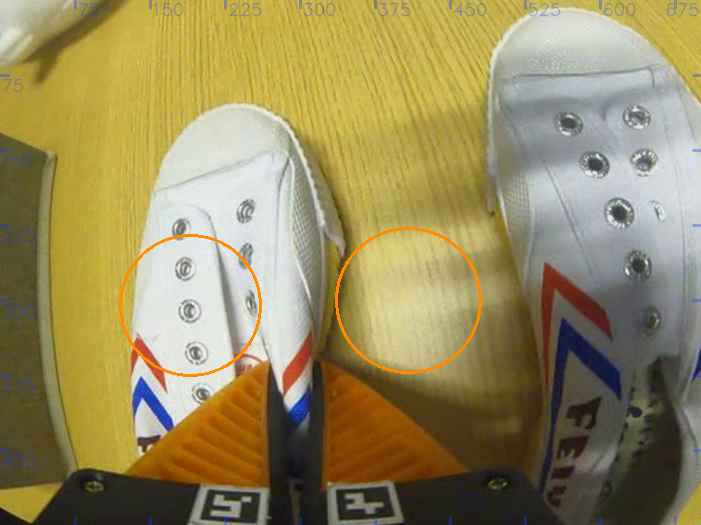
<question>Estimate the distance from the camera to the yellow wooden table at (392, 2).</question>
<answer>0.208m</answer>
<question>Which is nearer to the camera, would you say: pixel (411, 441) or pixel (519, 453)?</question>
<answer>pixel (411, 441)</answer>
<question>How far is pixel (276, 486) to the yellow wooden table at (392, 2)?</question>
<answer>0.255m</answer>
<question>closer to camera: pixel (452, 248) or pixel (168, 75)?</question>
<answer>pixel (452, 248)</answer>
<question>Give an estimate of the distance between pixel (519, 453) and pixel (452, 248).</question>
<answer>0.106m</answer>
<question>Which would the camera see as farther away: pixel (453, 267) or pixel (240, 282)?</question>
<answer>pixel (453, 267)</answer>
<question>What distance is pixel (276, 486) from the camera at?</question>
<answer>0.085m</answer>
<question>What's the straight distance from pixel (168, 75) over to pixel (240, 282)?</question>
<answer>0.196m</answer>
